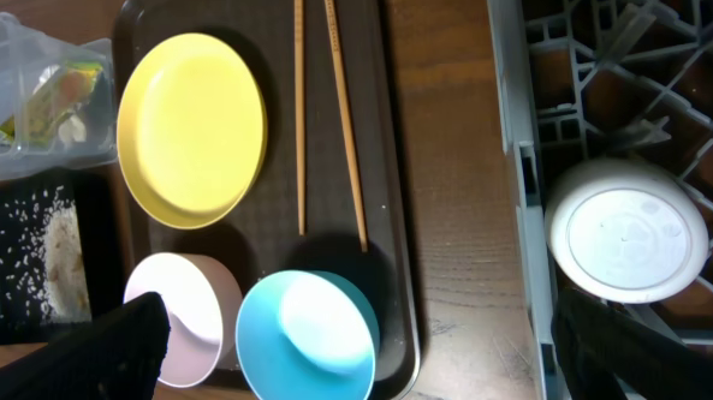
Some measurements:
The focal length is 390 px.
Horizontal direction for moving the white bowl at <191, 280> to the light blue bowl at <306, 326>? (left/right)
right
Which way must the light blue bowl at <306, 326> move to reach the pale yellow plate at <191, 113>, left or right?
left
